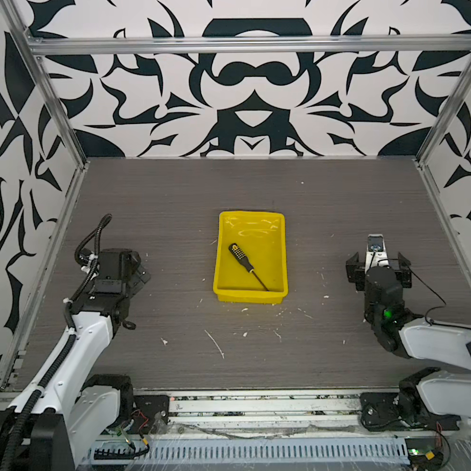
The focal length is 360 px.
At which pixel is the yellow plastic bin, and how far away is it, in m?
(250, 266), 0.958 m
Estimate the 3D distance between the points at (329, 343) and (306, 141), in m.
0.656
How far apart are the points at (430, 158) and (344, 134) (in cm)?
31.9
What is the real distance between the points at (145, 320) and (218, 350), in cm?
19.5
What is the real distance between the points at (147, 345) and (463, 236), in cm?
95.4
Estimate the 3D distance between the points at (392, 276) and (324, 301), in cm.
26.1
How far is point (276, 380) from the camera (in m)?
0.802
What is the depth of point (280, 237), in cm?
95.9
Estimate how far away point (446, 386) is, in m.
0.589
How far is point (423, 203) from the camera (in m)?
1.144
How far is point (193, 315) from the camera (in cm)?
89.2
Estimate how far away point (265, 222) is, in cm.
105.3
